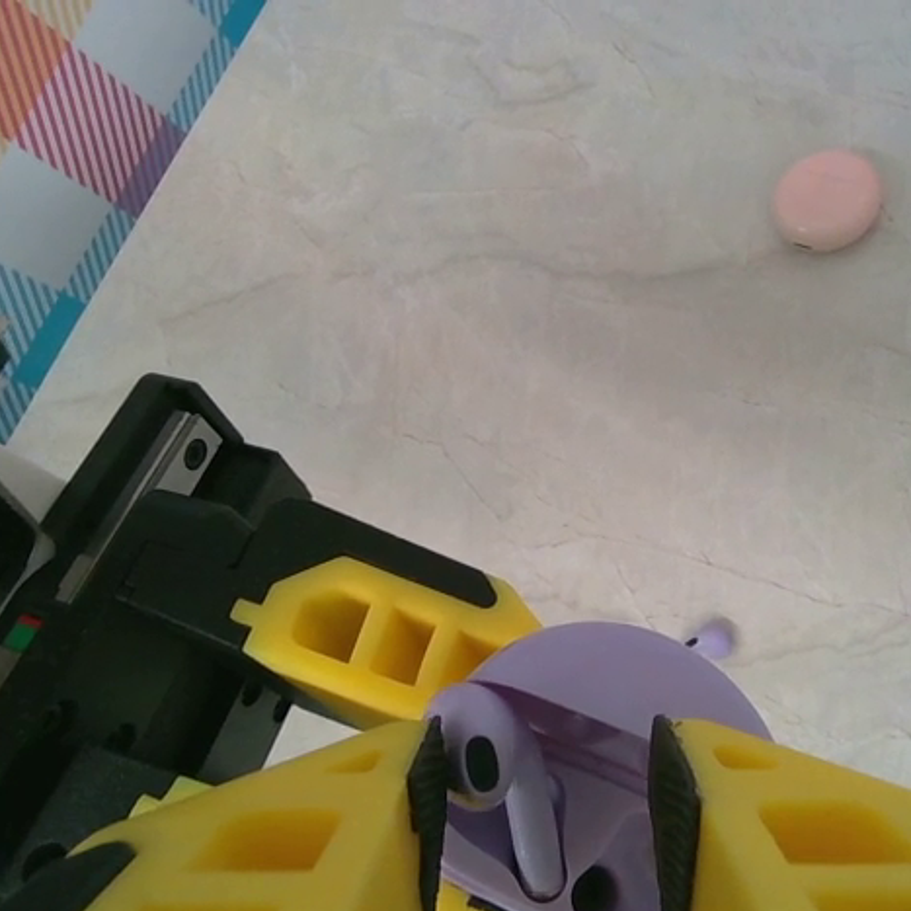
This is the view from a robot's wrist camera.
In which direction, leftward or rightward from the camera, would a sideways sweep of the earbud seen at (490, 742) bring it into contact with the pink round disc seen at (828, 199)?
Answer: rightward
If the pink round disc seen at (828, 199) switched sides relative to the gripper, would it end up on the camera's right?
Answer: no
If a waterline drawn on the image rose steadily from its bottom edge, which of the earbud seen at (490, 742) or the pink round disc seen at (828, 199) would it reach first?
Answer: the earbud
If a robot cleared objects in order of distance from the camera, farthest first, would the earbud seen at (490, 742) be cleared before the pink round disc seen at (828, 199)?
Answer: no
